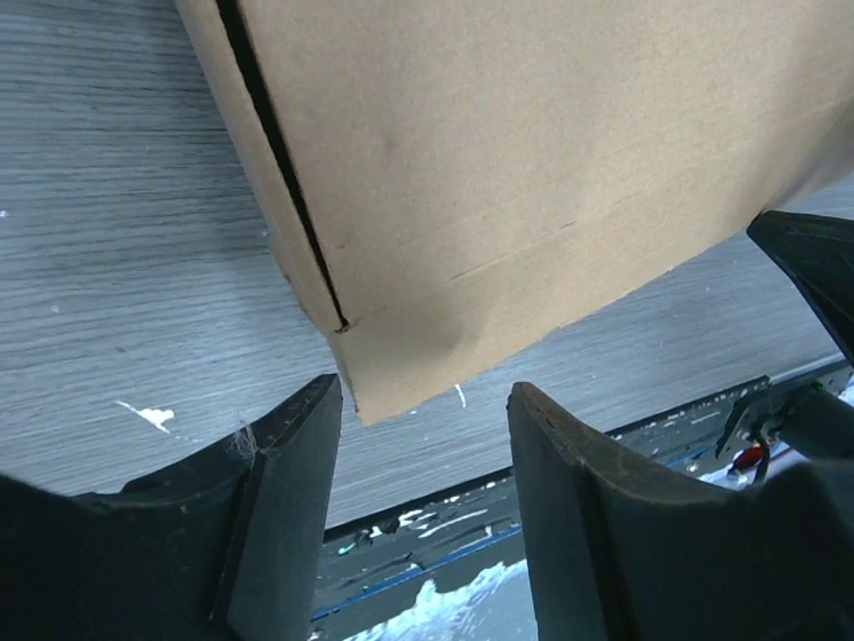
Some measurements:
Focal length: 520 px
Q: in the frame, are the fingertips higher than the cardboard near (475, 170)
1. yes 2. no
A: 2. no
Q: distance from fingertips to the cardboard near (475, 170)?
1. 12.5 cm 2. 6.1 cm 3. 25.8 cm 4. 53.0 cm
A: 2. 6.1 cm
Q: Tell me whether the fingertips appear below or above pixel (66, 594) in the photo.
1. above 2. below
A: 1. above
